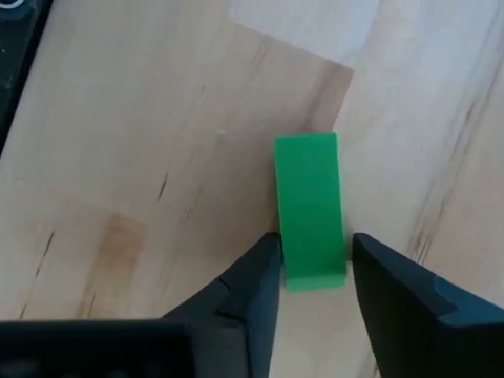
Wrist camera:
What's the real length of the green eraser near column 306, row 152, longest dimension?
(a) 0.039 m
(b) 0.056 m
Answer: a
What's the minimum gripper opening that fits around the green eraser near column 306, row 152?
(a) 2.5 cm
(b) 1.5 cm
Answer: b
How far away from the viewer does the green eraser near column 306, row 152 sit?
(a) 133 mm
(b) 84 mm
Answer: b
